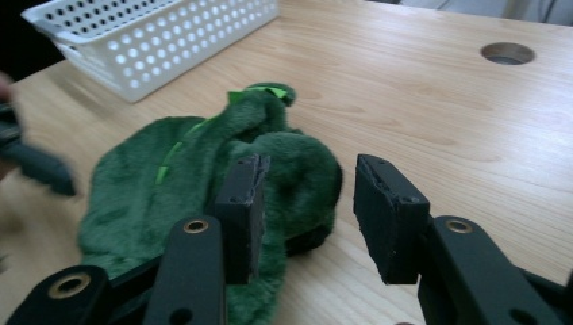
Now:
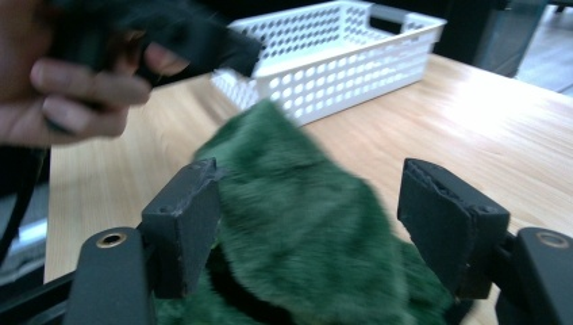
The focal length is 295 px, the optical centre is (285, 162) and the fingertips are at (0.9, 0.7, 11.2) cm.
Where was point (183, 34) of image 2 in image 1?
out of view
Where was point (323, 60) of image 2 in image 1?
[158, 12]
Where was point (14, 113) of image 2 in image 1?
out of view
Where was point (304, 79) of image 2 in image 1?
[147, 35]
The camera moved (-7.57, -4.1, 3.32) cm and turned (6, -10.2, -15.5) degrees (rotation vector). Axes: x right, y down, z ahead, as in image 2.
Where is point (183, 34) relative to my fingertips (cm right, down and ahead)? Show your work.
In image 1: out of view, so can't triangulate
Depth by eye ≈ 12.8 cm
Right of the camera = (x − centre x) × depth / focal length = (183 − 285) × 12.8 / 295 = -4.4 cm
Down from the camera = (y − centre y) × depth / focal length = (34 − 162) × 12.8 / 295 = -5.6 cm
Offset = (right, down, depth) − fingertips = (-4.4, -5.6, 12.8) − (0.9, 0.7, 11.2) = (-5.3, -6.3, 1.6) cm
If I closed now, would that point be between the fingertips? no
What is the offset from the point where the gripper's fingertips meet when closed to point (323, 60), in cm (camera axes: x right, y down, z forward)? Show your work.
In image 1: (158, 12)
Lens distortion: small
Without the rotation = (158, 12) rotated by (-6, 10.2, 15.5) degrees = (256, 36)
Shift in x = 256 − 323 = -67 px
Pixels from centre = 256 − 285 = -29 px
Depth = (focal length × move right − pixels from centre × move ahead) / shift = (295 × (-7.57) − (-29) × 3.32) / (-67) = (-2233.15 − (-96.28)) / (-67) = -2136.87 / (-67) = 31.9 cm
Right of the camera = (x − centre x) × depth / focal length = (323 − 285) × 31.9 / 295 = 4.1 cm
Down from the camera = (y − centre y) × depth / focal length = (60 − 162) × 31.9 / 295 = -11.0 cm
Offset = (right, down, depth) − fingertips = (4.1, -11.0, 31.9) − (0.9, 0.7, 11.2) = (3.2, -11.7, 20.7) cm
If I closed now, would that point be between the fingertips? no
